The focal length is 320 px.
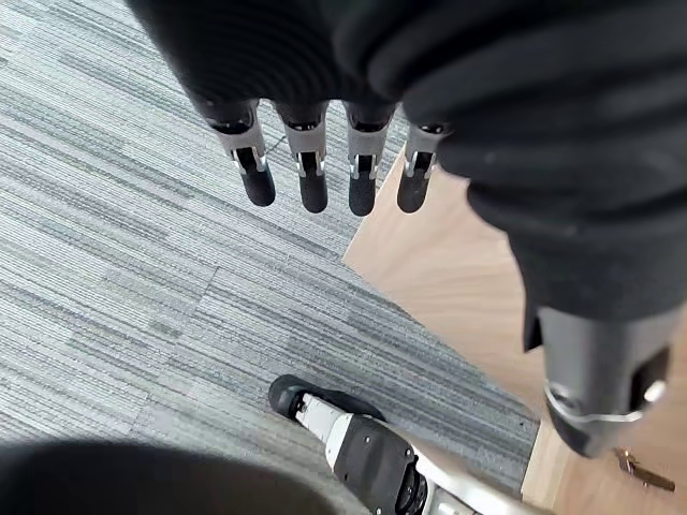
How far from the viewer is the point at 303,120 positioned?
12.3cm

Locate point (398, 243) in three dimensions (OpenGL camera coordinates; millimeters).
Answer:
(39, 21, -278)

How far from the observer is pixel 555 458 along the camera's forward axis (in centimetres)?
49.9

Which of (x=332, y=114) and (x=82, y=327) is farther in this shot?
(x=332, y=114)

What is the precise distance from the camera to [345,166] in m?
0.583

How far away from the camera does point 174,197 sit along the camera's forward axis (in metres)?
0.530

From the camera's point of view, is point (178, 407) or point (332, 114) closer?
point (178, 407)

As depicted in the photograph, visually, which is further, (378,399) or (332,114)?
(332,114)

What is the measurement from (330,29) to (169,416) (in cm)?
56.2

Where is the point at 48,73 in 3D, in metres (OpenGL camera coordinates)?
(-0.508, 0.322, -0.535)

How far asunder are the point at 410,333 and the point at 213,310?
0.320 meters

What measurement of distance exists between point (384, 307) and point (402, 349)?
7.4 cm

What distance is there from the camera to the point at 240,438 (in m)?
0.483

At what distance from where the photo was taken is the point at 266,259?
533 mm

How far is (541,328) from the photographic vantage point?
6.9 cm

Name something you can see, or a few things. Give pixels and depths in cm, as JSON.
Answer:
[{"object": "grey carpet", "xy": [108, 269], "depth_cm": 49.7}]

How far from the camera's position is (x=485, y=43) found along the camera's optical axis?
0.129 feet

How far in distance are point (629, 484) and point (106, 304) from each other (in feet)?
2.711
